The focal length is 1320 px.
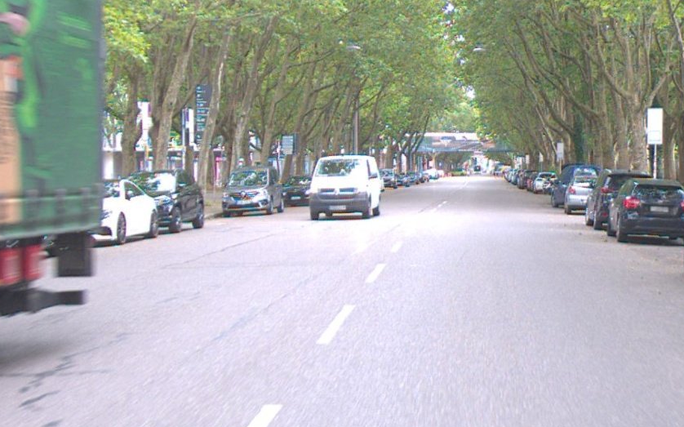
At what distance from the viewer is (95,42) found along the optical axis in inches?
469

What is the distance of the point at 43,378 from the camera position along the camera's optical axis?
9.99m

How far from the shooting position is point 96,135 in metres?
12.0

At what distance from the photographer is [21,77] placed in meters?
10.4

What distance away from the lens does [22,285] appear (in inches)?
471

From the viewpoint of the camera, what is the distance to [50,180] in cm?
1087

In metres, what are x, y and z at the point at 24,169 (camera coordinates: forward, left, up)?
(10.45, 2.40, 0.33)

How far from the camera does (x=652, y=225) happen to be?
29138 mm

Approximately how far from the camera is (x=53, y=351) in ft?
37.8

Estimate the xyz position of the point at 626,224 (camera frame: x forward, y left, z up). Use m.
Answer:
(29.23, -6.40, -0.26)

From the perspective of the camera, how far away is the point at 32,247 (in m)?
10.8

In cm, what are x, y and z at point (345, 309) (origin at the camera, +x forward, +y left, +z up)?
(1430, -5, -98)
